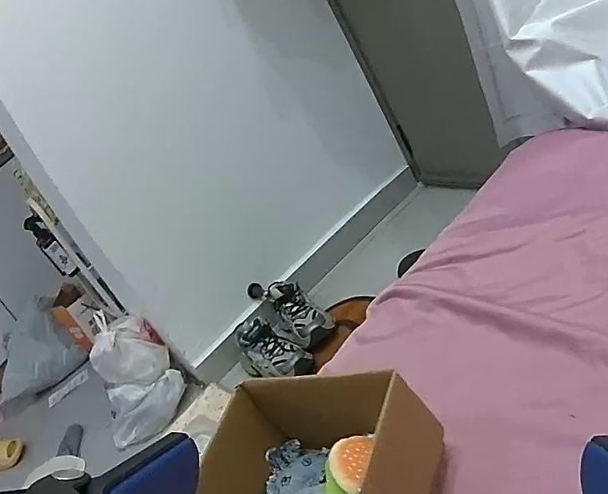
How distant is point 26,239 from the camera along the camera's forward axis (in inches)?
93.77

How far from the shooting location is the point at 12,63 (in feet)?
4.082

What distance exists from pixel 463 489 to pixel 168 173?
1240 mm

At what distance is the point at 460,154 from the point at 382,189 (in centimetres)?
27.4

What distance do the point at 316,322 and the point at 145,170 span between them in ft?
1.874

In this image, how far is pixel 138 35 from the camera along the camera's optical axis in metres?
1.404

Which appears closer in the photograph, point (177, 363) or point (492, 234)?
point (492, 234)

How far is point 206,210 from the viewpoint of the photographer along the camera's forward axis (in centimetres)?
157.2

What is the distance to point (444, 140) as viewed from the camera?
1.746m

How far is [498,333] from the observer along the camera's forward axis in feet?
1.710

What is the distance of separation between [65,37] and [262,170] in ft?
2.135

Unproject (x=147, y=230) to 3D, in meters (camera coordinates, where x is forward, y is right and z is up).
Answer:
(1.487, -0.397, 0.044)

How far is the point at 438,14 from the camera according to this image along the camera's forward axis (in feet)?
4.751

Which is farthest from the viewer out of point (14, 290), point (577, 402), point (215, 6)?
point (14, 290)

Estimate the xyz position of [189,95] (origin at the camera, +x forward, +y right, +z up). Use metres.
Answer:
(1.506, -0.300, 0.390)

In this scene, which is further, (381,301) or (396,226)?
(396,226)

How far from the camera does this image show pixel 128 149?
1434 millimetres

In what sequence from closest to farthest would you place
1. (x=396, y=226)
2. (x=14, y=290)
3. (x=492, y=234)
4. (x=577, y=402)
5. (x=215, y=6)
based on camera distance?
(x=577, y=402), (x=492, y=234), (x=215, y=6), (x=396, y=226), (x=14, y=290)

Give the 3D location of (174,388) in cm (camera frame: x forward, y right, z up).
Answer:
(153.9, -34.9, -36.7)

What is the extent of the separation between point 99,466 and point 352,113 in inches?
49.77

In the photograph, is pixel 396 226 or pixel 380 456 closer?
pixel 380 456

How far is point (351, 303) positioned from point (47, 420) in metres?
1.183

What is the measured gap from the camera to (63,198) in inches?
53.78
